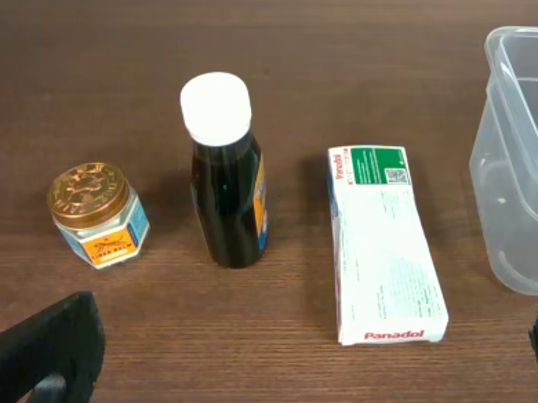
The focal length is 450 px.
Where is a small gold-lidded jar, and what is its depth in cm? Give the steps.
Location: (98, 215)
Edge pixels: (78, 165), (117, 261)
Size in pixels = sqrt((117 - 78)^2 + (261 - 165)^2) = 104 px
Physical size ≈ 5.8 cm
Distance from the camera = focal length * physical size / size in pixels = 450 * 5.8 / 104 = 25.1 cm
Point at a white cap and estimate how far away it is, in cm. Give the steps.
Location: (215, 101)
Edge pixels: (182, 109), (250, 109)
Size in pixels = 250 - 182 = 68 px
Physical size ≈ 2.9 cm
Distance from the camera = focal length * physical size / size in pixels = 450 * 2.9 / 68 = 19.2 cm
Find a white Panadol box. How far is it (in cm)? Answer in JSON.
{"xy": [391, 300], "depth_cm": 21.9}
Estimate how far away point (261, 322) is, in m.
0.238
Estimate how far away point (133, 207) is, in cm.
24.6
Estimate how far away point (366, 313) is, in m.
0.215
